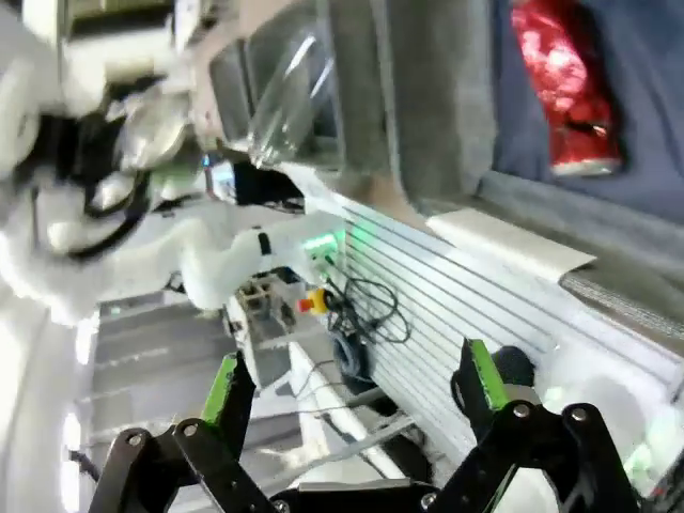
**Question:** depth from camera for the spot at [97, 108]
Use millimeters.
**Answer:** 290 mm

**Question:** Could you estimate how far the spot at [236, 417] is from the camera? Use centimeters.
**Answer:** 12.0 cm

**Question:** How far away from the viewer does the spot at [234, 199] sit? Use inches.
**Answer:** 75.1 in

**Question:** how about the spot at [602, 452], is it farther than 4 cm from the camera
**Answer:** yep

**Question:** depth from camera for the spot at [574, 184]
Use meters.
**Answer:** 0.256 m

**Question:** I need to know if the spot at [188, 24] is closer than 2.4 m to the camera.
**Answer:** yep

